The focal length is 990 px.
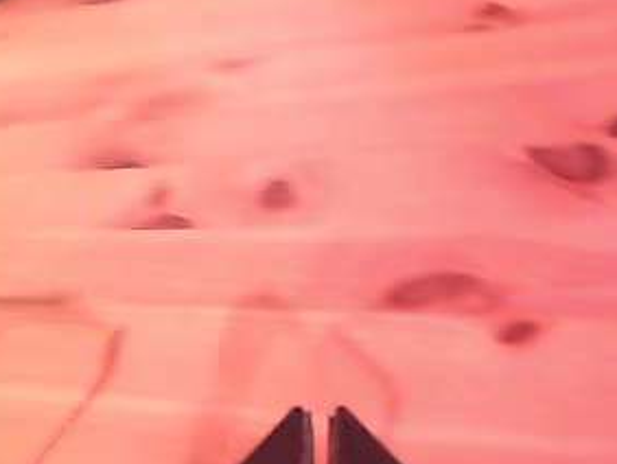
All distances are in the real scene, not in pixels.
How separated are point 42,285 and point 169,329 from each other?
0.09 metres

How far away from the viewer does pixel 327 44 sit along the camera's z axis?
0.53 m

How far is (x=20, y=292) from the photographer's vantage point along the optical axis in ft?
1.51

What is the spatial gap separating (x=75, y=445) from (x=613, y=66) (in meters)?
0.27

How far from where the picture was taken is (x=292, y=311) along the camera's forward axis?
1.252 feet

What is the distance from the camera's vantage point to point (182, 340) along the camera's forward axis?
1.285 feet

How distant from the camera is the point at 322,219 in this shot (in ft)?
1.37

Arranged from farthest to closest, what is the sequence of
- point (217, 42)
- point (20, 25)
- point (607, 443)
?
point (20, 25) → point (217, 42) → point (607, 443)

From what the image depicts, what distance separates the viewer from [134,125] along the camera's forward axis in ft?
1.78

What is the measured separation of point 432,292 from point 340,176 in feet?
0.31

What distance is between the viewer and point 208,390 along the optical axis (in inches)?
14.40

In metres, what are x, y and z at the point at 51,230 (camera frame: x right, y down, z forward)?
(-0.128, -0.001, 0.494)

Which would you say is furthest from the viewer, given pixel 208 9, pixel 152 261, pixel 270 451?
pixel 208 9

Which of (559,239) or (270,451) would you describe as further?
(559,239)

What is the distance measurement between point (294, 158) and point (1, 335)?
15.4cm

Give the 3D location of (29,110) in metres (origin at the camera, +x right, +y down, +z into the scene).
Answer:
(-0.172, -0.075, 0.610)

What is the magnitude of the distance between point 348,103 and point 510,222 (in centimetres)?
13.4

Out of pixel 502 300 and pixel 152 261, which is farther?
pixel 152 261

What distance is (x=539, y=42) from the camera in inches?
18.03

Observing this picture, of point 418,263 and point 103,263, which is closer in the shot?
point 418,263

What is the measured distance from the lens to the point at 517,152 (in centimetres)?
40.5

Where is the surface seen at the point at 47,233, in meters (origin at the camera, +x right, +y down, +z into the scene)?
(-0.130, 0.001, 0.493)

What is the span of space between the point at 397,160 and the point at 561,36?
101 mm
